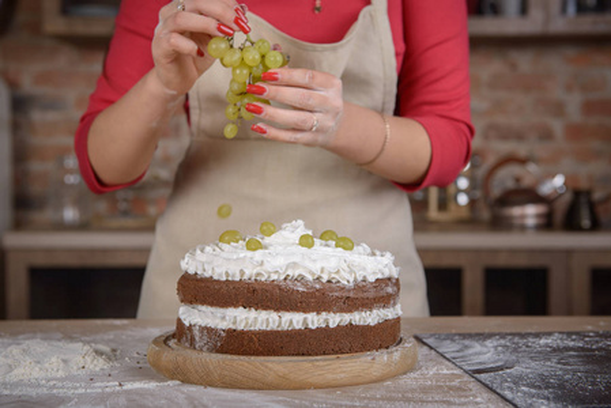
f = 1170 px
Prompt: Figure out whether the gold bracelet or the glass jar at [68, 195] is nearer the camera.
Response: gold bracelet

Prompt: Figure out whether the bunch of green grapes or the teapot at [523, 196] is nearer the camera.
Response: bunch of green grapes

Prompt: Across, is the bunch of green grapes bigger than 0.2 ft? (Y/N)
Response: Y

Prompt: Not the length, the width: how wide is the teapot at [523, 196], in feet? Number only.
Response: 0.6

